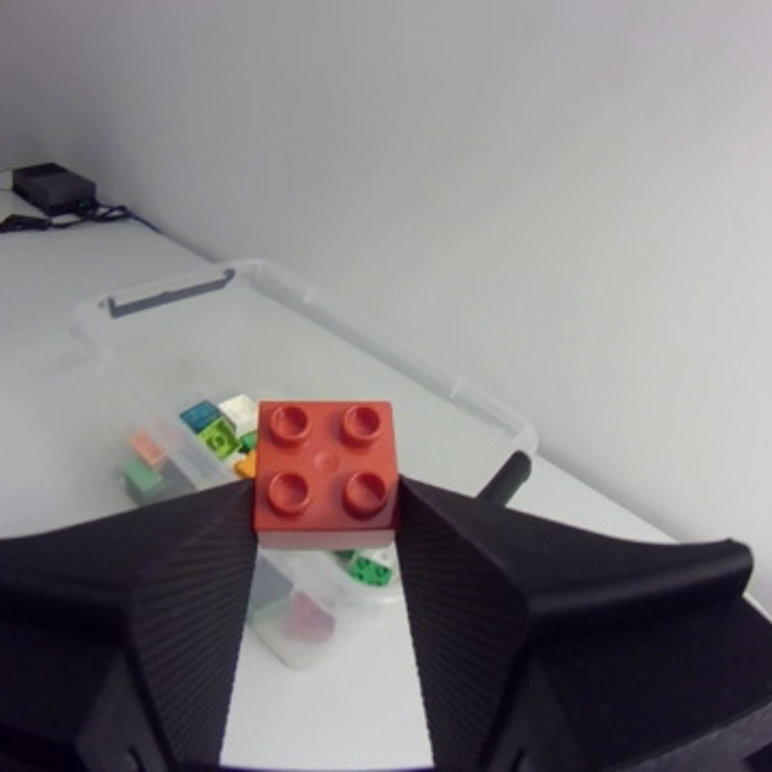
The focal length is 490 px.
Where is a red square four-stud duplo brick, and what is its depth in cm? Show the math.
Pixel: (324, 472)
Edges: (325, 402), (325, 550)
Size in pixels = 550 - 402 = 148 px
Physical size ~ 3.2 cm
Distance = focal length * physical size / size in pixels = 490 * 3.2 / 148 = 10.6 cm
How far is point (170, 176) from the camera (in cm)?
81.0
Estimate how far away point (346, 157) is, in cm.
59.8
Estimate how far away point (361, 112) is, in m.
0.561
